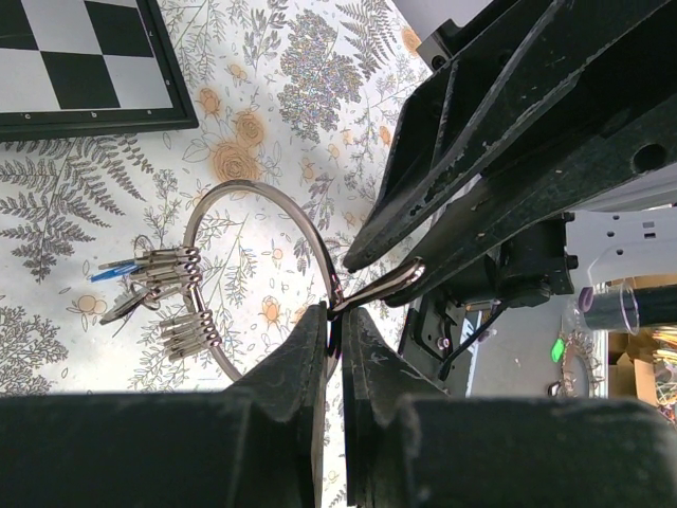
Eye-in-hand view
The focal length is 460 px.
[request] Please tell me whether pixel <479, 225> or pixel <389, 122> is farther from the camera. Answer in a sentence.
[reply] Pixel <389, 122> is farther.
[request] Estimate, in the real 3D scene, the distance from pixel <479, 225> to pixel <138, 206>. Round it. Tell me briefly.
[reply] Close to 0.25 meters.
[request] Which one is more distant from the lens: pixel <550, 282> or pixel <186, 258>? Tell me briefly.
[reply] pixel <550, 282>
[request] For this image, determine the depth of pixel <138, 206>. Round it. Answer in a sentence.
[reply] That's 0.31 meters.
